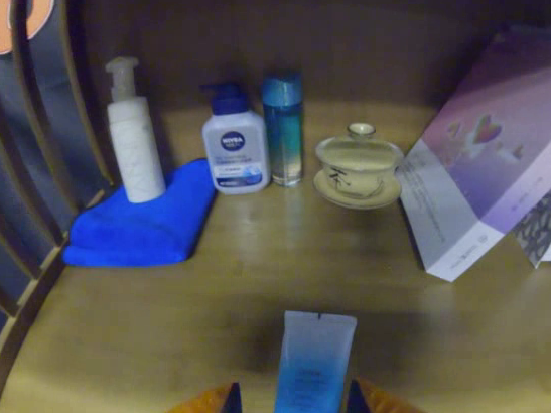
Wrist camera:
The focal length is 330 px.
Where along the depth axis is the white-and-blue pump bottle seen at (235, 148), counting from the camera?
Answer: 12.1 in
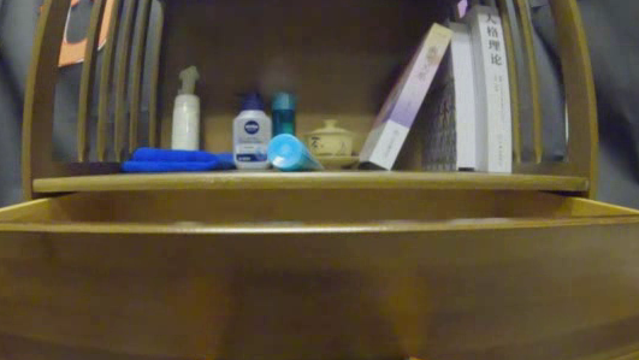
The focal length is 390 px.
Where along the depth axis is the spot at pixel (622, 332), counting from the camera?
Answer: 5.9 in
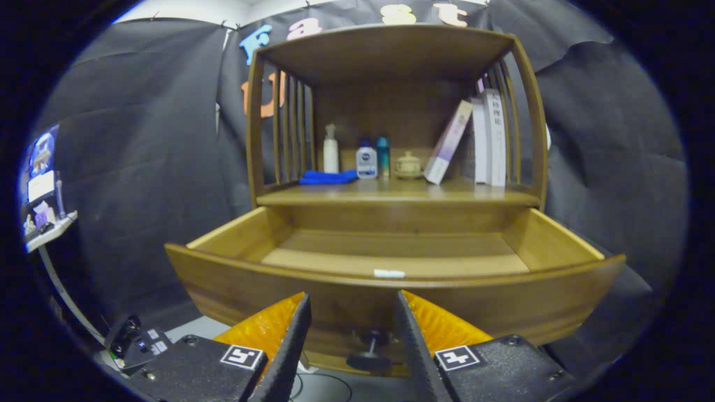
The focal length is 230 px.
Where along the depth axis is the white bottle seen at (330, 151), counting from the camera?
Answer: 25.9 in
